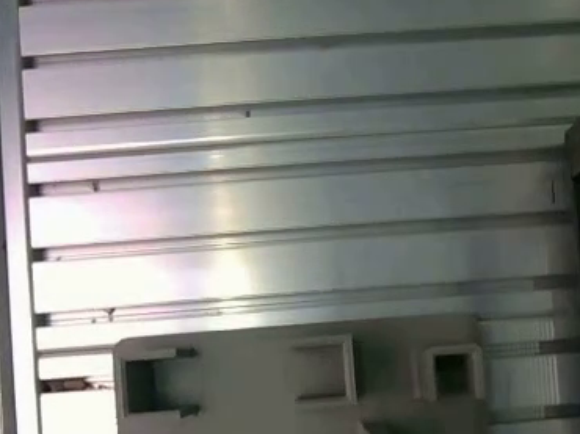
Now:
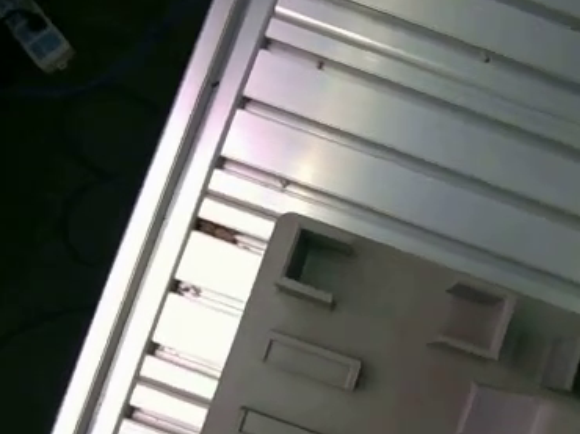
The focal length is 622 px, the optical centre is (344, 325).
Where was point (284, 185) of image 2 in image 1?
[110, 313]
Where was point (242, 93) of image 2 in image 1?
[31, 246]
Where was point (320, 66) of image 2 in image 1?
[95, 188]
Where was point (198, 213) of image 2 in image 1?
[39, 377]
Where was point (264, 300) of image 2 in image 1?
[130, 432]
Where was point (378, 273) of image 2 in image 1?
[227, 360]
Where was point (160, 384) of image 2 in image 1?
out of view
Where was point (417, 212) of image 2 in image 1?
[241, 285]
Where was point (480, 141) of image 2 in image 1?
[272, 193]
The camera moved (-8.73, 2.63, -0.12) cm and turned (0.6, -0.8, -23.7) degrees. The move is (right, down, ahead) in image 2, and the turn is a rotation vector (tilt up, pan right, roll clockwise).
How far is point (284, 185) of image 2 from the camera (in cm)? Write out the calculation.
In image 1: (110, 313)
Lens distortion: small
Corrected for the turn = (110, 313) rotated by (-0.6, 0.8, 23.7) degrees = (143, 229)
Shift in x = 143 - 284 = -141 px
Pixels from centre = 143 - 344 = -201 px
Depth = (focal length * move right - pixels from centre * move ahead) / shift = (622 * (-8.73) - (-201) * (-0.12)) / (-141) = (-5430.06 - 24.12) / (-141) = -5454.18 / (-141) = 38.7 cm
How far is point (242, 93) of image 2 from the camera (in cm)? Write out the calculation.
In image 1: (31, 246)
Lens distortion: small
Corrected for the turn = (31, 246) rotated by (-0.6, 0.8, 23.7) degrees = (98, 137)
Shift in x = 98 - 242 = -144 px
Pixels from centre = 98 - 344 = -246 px
Depth = (focal length * move right - pixels from centre * move ahead) / shift = (622 * (-8.73) - (-246) * (-0.12)) / (-144) = (-5430.06 - 29.52) / (-144) = -5459.58 / (-144) = 37.9 cm
